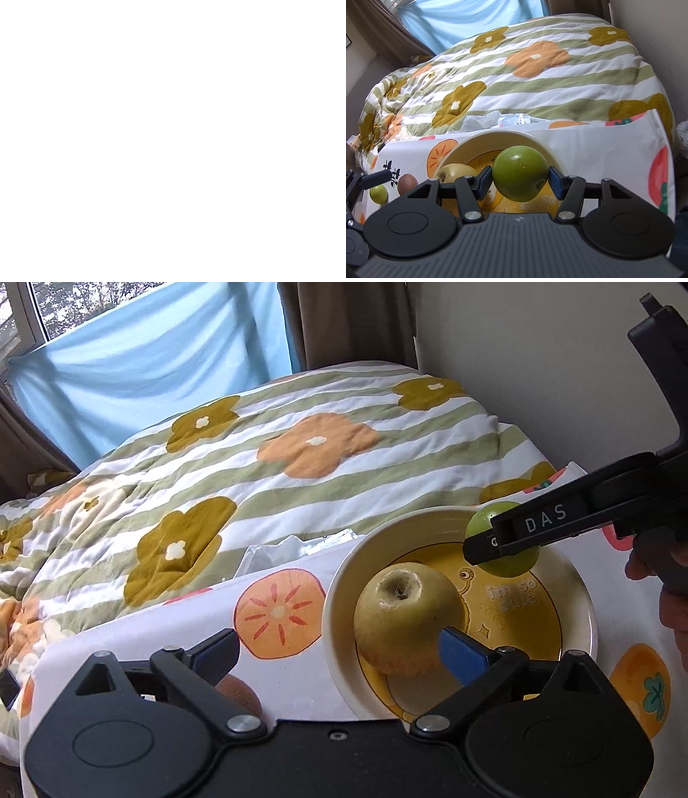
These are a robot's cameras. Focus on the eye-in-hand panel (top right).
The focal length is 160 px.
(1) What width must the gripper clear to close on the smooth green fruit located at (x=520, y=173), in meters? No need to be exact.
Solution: 0.05 meters
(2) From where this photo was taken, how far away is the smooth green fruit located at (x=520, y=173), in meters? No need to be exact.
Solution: 0.12 meters
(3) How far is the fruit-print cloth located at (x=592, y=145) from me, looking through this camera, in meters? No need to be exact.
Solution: 0.20 meters
